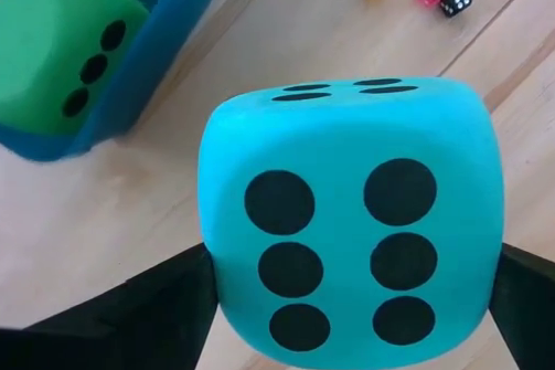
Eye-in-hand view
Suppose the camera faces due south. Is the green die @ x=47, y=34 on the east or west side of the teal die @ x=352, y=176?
East.
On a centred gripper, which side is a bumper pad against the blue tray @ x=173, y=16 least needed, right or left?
Right.
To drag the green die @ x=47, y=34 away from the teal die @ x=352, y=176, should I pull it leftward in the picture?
Yes.
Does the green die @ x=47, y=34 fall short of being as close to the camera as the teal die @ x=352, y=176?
Yes.
